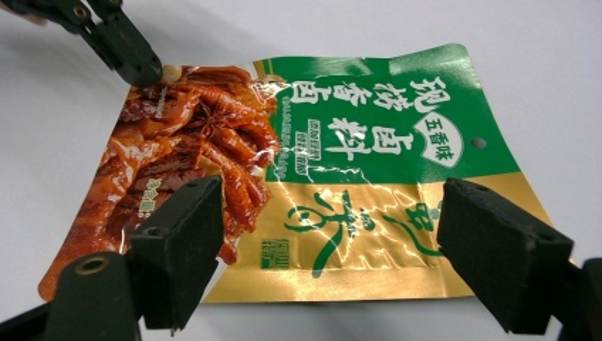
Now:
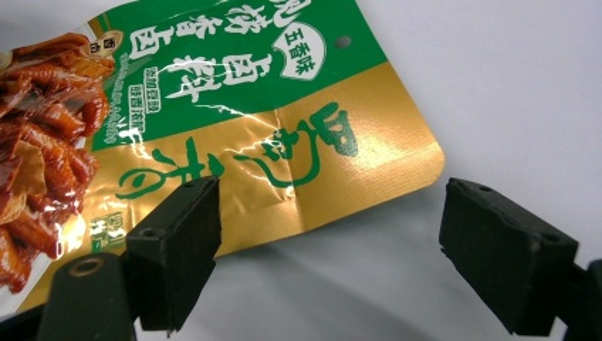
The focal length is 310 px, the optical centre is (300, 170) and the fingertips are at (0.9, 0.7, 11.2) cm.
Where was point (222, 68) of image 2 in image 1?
[371, 136]
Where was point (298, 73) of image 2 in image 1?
[438, 158]
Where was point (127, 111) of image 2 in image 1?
[293, 153]
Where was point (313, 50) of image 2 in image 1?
[451, 142]
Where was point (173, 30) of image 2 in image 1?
[331, 91]
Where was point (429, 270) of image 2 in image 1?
out of view
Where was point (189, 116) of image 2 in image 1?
[344, 171]
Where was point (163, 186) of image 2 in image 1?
[323, 228]
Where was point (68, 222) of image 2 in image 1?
[243, 237]
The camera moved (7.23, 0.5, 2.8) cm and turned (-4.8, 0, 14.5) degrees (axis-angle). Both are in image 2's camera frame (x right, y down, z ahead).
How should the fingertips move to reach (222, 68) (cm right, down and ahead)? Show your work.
In image 1: (371, 136)
Lens distortion: small
With the camera's turn undone = (371, 136) rotated by (4.8, 0, -14.5) degrees = (358, 93)
Disparity in x = 358 - 222 = 136 px
Pixels from centre = 358 - 300 = 58 px
Depth = (focal length * move right - pixels from centre * move ahead) / disparity = (310 * 7.23 - 58 * 2.8) / 136 = (2241.3 - 162.4) / 136 = 2078.9 / 136 = 15.3 cm
Right of the camera = (x - centre x) * depth / focal length = (222 - 300) * 15.3 / 310 = -3.8 cm
Down from the camera = (y - centre y) * depth / focal length = (68 - 170) * 15.3 / 310 = -5.0 cm
Offset = (right, down, depth) - fingertips = (-3.8, -5.0, 15.3) - (0.9, 0.7, 11.2) = (-4.7, -5.7, 4.1) cm
Would closing now pinch that exact spot? no
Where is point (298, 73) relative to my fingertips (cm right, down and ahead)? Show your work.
In image 1: (438, 158)
Lens distortion: small
With the camera's turn undone = (438, 158) rotated by (4.8, 0, -14.5) degrees = (429, 97)
Disparity in x = 429 - 298 = 131 px
Pixels from centre = 429 - 300 = 129 px
Depth = (focal length * move right - pixels from centre * move ahead) / disparity = (310 * 7.23 - 129 * 2.8) / 131 = (2241.3 - 361.2) / 131 = 1880.1 / 131 = 14.4 cm
Right of the camera = (x - centre x) * depth / focal length = (298 - 300) * 14.4 / 310 = -0.1 cm
Down from the camera = (y - centre y) * depth / focal length = (73 - 170) * 14.4 / 310 = -4.5 cm
Offset = (right, down, depth) - fingertips = (-0.1, -4.5, 14.4) - (0.9, 0.7, 11.2) = (-1.0, -5.2, 3.2) cm
Would closing now pinch that exact spot? no
